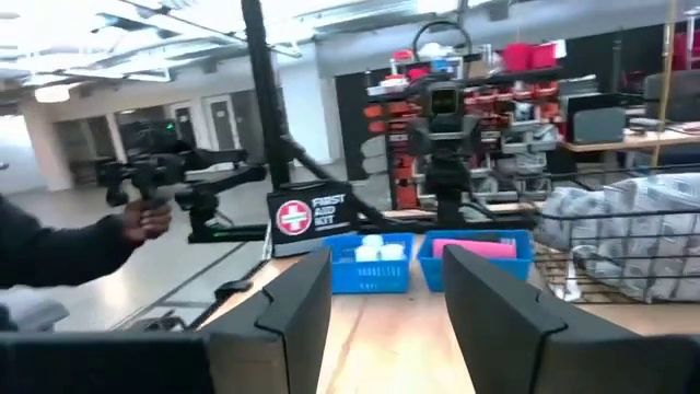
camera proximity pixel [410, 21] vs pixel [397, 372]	Pixel [397, 372].
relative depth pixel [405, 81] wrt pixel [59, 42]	-1.46 m.
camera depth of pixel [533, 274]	0.51 m.
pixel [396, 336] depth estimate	0.42 m.
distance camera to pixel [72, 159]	4.67 m.
